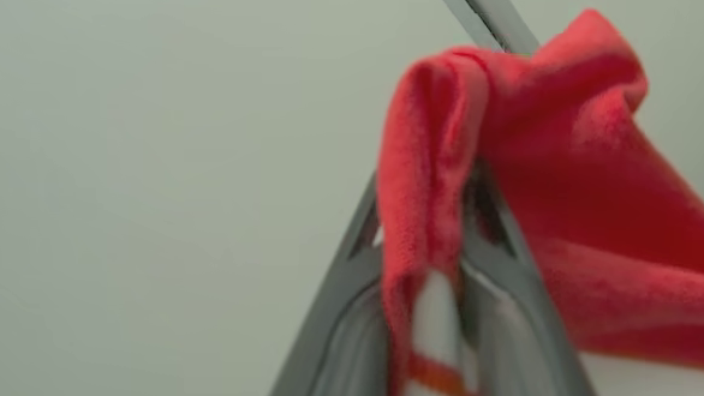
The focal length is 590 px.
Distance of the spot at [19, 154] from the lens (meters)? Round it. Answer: About 0.55 m from the camera.
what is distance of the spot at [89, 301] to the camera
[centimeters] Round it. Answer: It's roughly 56 cm from the lens.
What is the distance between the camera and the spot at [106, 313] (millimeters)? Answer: I'd estimate 566 mm.
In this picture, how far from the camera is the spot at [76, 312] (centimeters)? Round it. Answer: It's 56 cm away.
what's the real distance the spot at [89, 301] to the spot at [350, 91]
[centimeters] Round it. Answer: Just about 34 cm.
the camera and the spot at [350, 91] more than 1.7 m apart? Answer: No.
